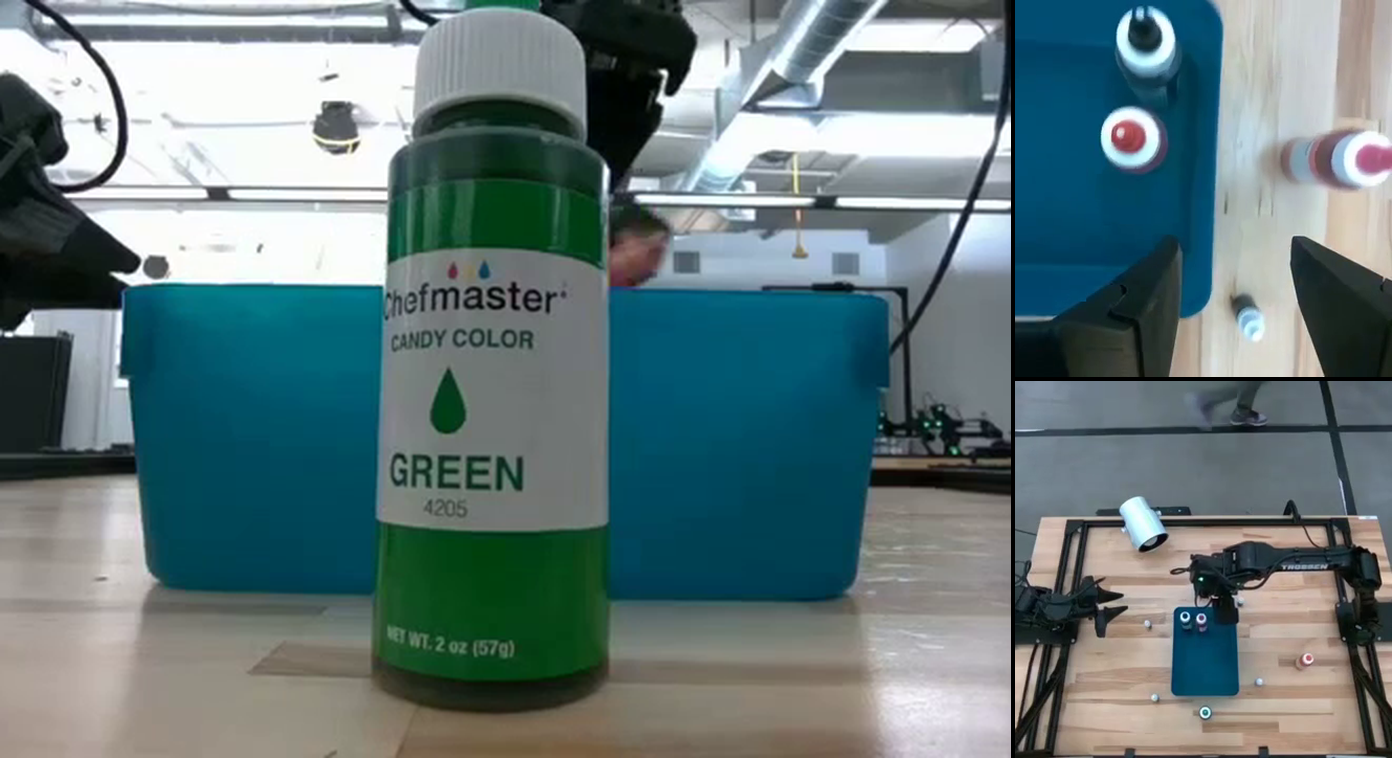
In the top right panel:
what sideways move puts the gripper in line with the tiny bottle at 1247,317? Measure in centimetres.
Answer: right by 2.0 centimetres
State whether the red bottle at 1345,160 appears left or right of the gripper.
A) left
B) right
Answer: B
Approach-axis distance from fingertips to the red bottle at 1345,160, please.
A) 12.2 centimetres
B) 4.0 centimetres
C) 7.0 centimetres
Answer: C
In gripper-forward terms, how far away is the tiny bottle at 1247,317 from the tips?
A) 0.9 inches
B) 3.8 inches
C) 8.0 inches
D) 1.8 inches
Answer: B
